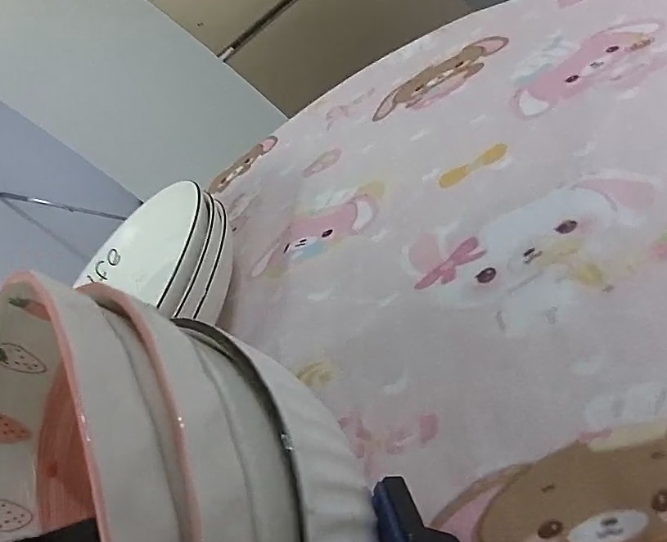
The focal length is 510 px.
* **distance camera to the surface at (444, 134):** 9.7 in
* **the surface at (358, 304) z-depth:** 8.3 in
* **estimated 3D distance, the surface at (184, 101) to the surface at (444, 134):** 65.9 in
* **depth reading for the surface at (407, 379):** 6.6 in
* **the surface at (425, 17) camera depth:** 39.6 in
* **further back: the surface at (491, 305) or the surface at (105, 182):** the surface at (105, 182)
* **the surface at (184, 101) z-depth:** 67.4 in
